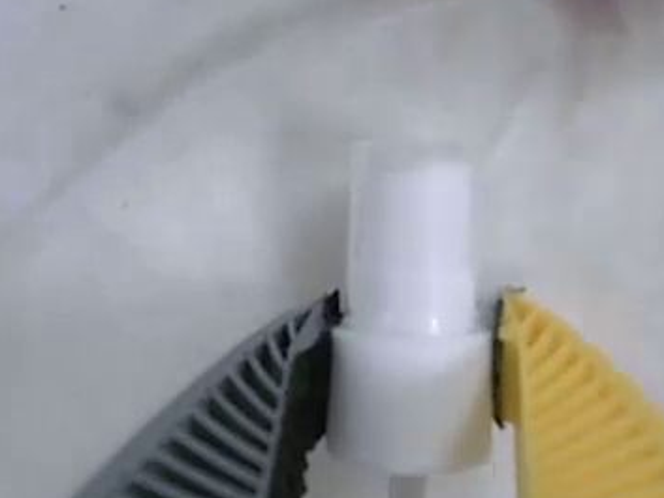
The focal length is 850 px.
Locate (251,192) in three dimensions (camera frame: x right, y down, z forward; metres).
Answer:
(-0.013, -0.009, 0.137)

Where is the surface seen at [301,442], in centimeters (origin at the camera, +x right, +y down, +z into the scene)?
(-0.4, 2.4, 11.0)

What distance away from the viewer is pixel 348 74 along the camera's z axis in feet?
0.46

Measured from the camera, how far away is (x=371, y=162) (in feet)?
0.39

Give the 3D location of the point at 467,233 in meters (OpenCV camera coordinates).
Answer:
(0.019, -0.002, 0.121)

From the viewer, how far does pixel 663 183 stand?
5.25 inches

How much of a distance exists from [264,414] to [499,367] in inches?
1.41

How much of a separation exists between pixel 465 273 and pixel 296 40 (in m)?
0.05

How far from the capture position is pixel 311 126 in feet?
0.45

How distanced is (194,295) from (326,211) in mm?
24

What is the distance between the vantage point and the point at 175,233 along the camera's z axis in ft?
0.45

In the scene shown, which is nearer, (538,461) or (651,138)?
(538,461)

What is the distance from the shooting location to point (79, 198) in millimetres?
138

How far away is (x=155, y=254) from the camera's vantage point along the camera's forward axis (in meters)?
0.14

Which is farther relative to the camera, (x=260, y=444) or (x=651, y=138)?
(x=651, y=138)

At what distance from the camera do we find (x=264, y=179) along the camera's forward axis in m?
0.14

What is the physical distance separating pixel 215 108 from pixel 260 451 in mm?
59

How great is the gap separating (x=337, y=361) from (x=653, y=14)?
0.243ft

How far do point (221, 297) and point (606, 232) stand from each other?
0.205ft

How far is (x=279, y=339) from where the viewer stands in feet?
0.39

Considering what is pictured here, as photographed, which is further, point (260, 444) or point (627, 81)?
point (627, 81)
